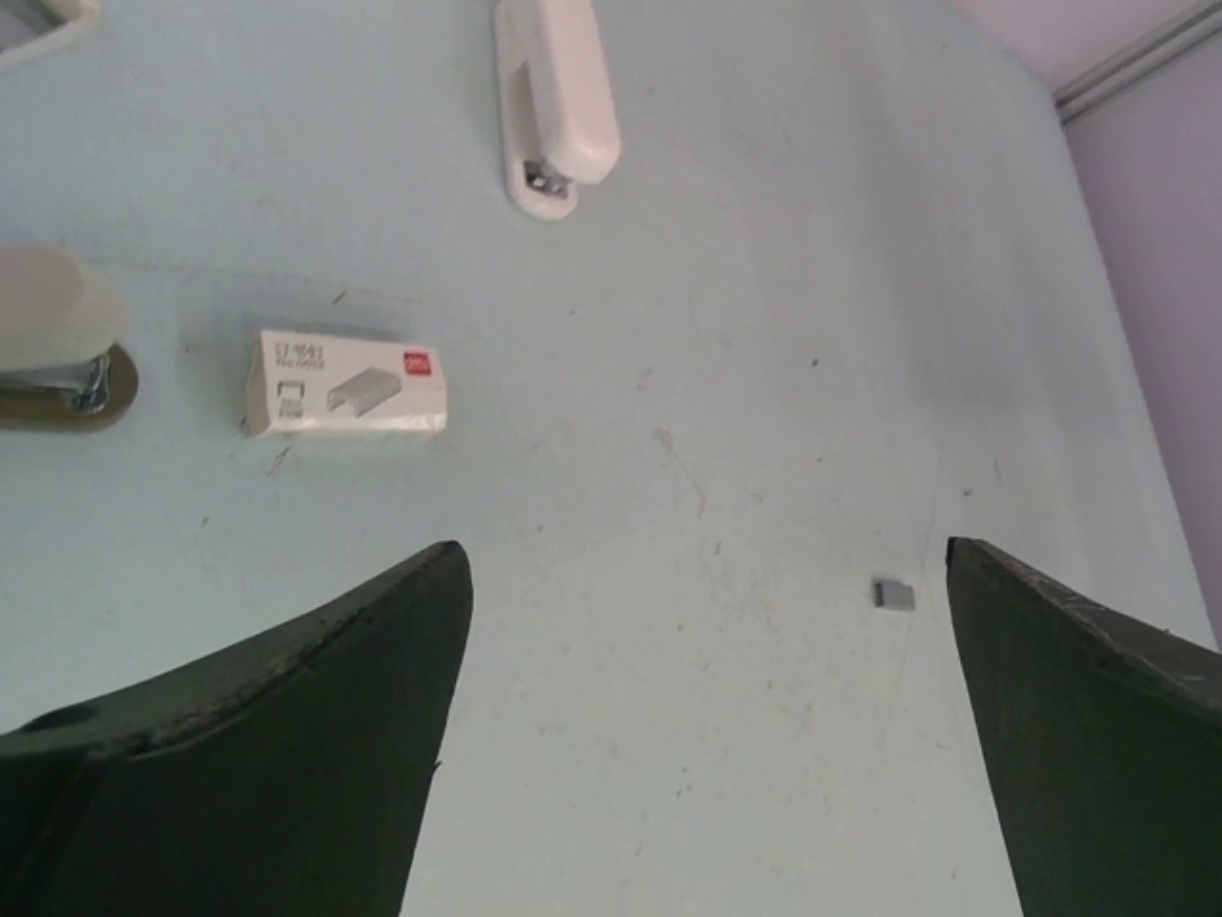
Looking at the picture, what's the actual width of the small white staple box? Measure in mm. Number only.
29
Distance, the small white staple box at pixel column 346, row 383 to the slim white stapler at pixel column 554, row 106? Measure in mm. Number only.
136
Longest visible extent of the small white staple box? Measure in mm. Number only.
56
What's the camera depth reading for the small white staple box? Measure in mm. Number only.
245
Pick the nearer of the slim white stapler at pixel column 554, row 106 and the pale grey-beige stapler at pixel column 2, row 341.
pale grey-beige stapler
